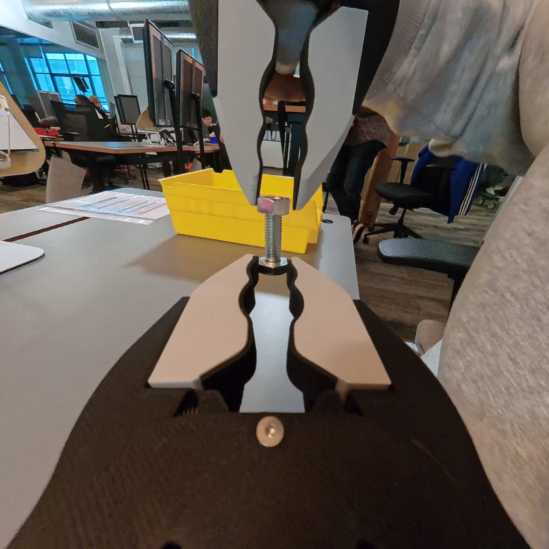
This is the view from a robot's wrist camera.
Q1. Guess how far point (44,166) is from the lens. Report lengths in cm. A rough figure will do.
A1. 374 centimeters

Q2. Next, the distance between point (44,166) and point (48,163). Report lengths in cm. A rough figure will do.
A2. 10 centimeters

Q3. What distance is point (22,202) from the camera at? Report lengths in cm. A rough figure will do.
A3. 284 centimeters

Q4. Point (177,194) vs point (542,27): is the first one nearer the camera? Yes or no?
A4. No

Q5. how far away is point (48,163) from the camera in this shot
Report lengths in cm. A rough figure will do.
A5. 371 centimeters

